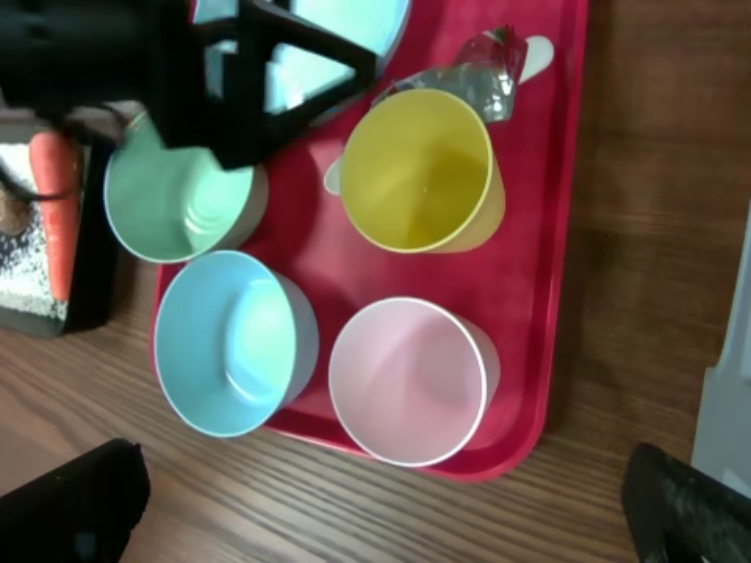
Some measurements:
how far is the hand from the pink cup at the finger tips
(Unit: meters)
0.207 m

